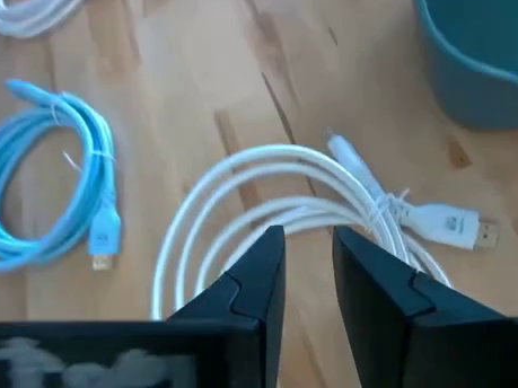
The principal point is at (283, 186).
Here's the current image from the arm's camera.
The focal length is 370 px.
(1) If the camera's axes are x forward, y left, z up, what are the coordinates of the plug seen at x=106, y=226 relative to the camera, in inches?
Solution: 9.9, 4.7, -1.1
